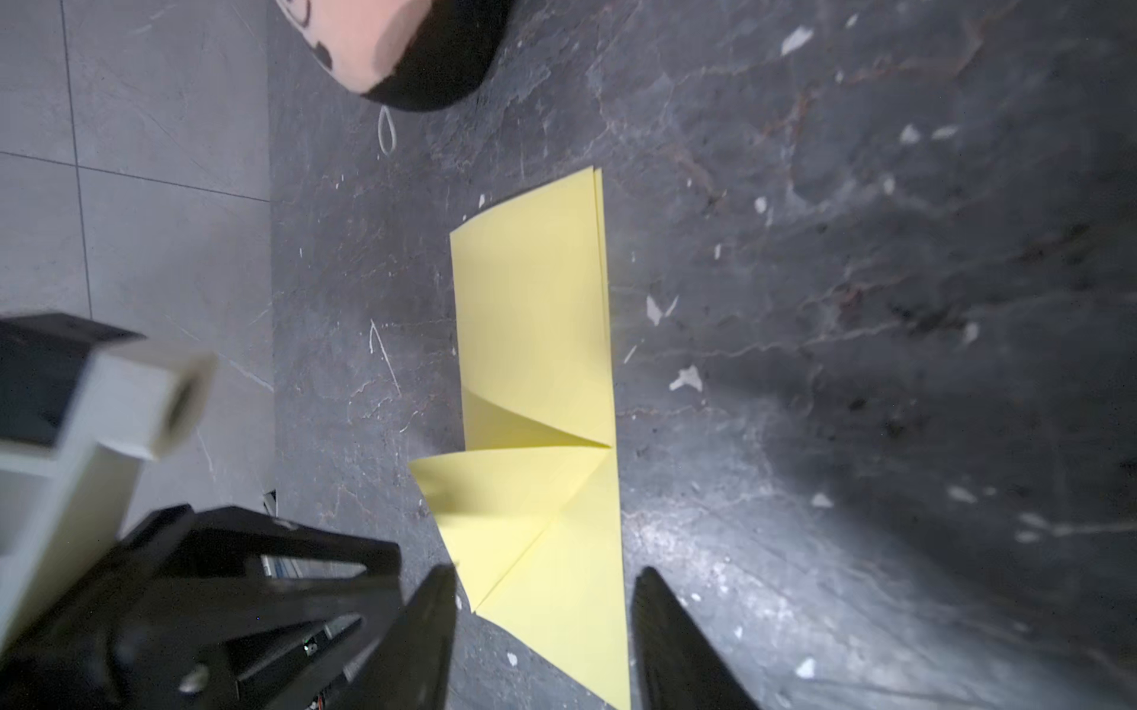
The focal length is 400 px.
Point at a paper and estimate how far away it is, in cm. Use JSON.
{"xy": [523, 496], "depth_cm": 18.0}
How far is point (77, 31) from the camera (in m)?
0.45
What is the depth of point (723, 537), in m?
0.12
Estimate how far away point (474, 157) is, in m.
0.20
